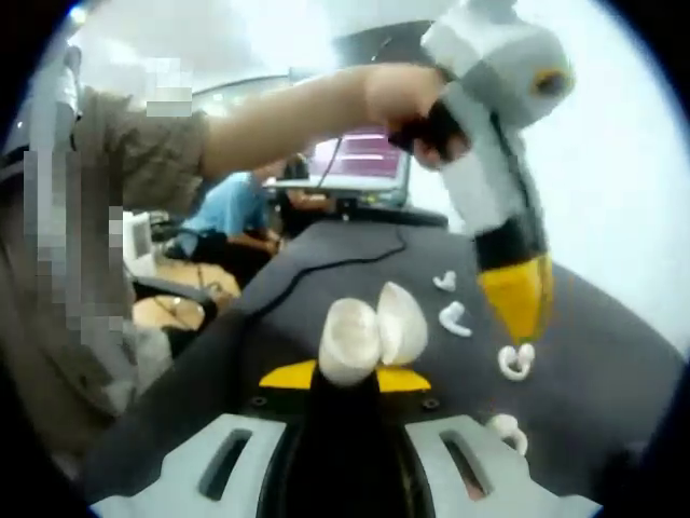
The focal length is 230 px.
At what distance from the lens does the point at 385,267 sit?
0.308 metres

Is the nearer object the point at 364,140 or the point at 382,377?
the point at 382,377

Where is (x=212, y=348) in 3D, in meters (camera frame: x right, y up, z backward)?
(-0.088, -0.058, -0.125)

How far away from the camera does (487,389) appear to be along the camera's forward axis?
102 mm

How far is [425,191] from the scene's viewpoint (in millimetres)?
1771

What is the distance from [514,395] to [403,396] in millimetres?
88

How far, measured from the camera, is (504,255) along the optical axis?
0.262 ft

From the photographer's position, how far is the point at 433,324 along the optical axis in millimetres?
174

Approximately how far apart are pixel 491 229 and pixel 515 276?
0.075 ft

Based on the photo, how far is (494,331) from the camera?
0.160 meters

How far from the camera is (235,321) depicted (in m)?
0.159

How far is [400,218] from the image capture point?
1.276 m

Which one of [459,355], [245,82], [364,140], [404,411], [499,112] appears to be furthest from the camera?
[245,82]

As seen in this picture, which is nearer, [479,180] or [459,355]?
[479,180]

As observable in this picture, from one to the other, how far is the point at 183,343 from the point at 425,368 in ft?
1.354

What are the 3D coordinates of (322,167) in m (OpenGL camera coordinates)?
(-0.089, 0.359, -0.835)
